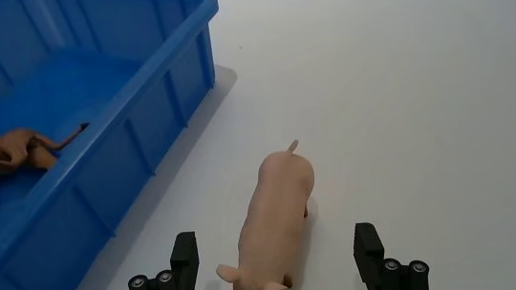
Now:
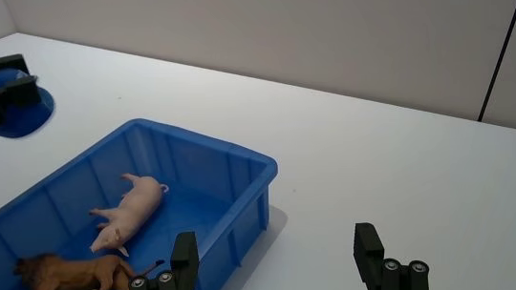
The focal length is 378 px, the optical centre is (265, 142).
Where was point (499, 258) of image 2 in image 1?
[466, 89]
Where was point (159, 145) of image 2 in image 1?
[66, 2]
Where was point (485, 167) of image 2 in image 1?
[445, 9]
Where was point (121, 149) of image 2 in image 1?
[15, 9]
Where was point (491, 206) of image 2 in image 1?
[454, 43]
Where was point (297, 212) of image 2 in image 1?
[247, 68]
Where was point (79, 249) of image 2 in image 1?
out of view
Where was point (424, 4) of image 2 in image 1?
out of view
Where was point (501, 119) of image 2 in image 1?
out of view
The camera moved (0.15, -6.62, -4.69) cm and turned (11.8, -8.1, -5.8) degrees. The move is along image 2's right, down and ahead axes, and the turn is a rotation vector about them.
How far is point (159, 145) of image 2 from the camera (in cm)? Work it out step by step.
In image 1: (66, 2)
Lens distortion: small
With the camera's turn undone = (66, 2) rotated by (-11.8, 8.1, 5.8) degrees = (148, 76)
Shift in y = 76 - 145 = -69 px
Pixels from centre = 76 - 142 = -66 px
Depth = (focal length * move down - pixels from centre * move ahead) / shift = (378 * (-6.62) - (-66) * (-4.69)) / (-69) = (-2502.36 - 309.54) / (-69) = -2811.9 / (-69) = 40.8 cm
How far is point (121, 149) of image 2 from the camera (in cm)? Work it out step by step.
In image 1: (15, 9)
Lens distortion: small
With the camera's turn undone = (15, 9) rotated by (-11.8, 8.1, 5.8) degrees = (105, 79)
Shift in y = 79 - 149 = -70 px
Pixels from centre = 79 - 142 = -63 px
Depth = (focal length * move down - pixels from centre * move ahead) / shift = (378 * (-6.62) - (-63) * (-4.69)) / (-70) = (-2502.36 - 295.47) / (-70) = -2797.83 / (-70) = 40.0 cm
